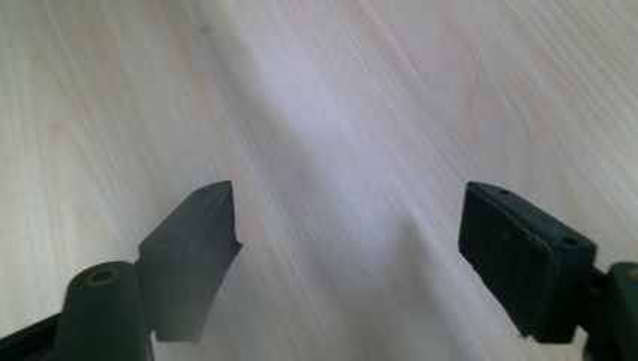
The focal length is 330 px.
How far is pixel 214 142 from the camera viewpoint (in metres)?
0.15

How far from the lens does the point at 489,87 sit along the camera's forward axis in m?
0.15

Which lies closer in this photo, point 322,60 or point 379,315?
point 379,315

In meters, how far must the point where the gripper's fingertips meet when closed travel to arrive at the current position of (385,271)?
0.04

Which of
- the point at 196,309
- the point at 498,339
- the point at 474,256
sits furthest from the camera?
the point at 498,339

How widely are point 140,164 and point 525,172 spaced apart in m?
0.17

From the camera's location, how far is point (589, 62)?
15.3 centimetres

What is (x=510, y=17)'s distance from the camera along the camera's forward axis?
0.16 metres

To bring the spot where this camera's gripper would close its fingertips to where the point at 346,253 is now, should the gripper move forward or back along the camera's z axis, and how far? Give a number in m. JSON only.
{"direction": "forward", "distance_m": 0.020}

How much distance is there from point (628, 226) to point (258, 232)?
5.97 inches

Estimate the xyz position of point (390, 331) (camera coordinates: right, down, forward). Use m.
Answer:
(0.028, 0.058, 0.125)

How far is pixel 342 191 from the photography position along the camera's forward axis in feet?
0.46

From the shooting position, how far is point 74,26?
0.16 metres

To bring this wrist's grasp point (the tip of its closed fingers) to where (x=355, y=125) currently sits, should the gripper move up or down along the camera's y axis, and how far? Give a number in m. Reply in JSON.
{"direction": "up", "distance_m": 0.031}

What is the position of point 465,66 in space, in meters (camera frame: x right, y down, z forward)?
(0.069, -0.053, 0.153)

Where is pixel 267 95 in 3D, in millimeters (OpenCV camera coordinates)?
(-24, -39, 151)

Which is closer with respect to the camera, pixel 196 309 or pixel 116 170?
pixel 196 309

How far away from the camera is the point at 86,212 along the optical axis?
0.14 meters

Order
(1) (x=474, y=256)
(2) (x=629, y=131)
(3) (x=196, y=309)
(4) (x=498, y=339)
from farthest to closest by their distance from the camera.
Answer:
(2) (x=629, y=131)
(4) (x=498, y=339)
(1) (x=474, y=256)
(3) (x=196, y=309)

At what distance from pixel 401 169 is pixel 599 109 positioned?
0.313ft

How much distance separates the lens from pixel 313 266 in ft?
0.43

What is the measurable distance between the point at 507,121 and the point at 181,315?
14.8 centimetres

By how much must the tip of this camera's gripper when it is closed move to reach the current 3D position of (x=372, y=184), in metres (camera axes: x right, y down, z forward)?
(0.014, -0.005, 0.027)

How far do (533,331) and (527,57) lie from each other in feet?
0.44

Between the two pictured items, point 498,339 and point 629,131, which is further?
point 629,131

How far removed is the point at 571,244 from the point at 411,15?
0.13 metres

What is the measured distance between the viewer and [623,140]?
0.14m
